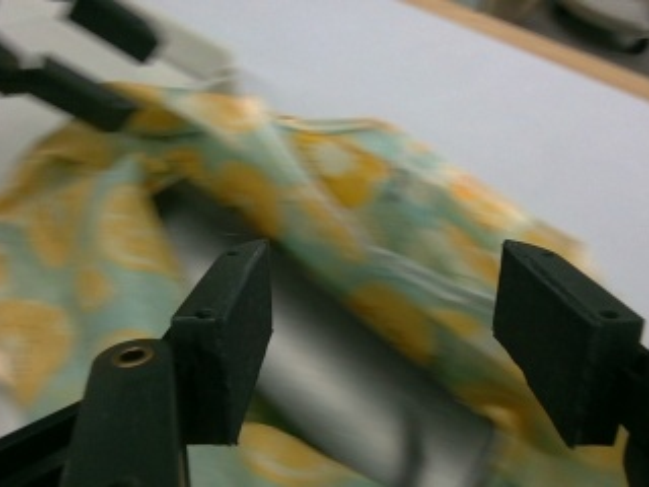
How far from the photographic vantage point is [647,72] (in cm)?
141.5

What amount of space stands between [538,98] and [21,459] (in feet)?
1.29

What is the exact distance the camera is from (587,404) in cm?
6.9

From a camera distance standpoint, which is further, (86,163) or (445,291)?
(86,163)

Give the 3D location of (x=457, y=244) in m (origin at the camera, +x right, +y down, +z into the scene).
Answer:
(0.054, 0.000, 0.176)

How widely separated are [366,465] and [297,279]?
0.08m

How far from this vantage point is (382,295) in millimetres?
171

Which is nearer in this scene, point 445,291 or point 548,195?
point 445,291

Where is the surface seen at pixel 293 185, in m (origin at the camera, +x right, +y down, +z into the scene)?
(-0.013, -0.025, 0.188)

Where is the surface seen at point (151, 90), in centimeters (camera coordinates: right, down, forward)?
(-8.1, -7.2, 21.1)

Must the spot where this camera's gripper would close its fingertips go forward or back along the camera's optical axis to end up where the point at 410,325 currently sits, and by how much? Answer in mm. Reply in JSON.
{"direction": "forward", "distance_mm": 55}

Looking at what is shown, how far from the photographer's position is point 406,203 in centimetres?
18.2

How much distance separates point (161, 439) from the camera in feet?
0.17

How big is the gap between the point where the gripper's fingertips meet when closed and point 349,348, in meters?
0.07

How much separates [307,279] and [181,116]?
0.10 m

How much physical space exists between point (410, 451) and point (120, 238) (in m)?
0.14

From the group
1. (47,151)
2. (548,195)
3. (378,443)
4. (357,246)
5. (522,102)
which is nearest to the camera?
(378,443)

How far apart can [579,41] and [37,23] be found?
67.15 inches

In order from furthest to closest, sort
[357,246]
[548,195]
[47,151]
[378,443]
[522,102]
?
[522,102] > [548,195] > [47,151] > [357,246] > [378,443]

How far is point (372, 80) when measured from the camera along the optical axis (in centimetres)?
36.5

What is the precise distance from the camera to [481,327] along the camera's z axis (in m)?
0.15

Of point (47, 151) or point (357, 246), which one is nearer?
point (357, 246)

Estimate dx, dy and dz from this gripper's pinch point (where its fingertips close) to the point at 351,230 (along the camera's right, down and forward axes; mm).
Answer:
(-3, -12, 70)

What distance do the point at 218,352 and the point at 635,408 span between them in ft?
0.21

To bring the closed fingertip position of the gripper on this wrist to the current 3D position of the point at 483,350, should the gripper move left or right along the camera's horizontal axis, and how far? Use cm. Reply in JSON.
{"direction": "right", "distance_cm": 4.1}

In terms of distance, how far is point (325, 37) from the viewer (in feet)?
1.33

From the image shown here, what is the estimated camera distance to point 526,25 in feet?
5.21
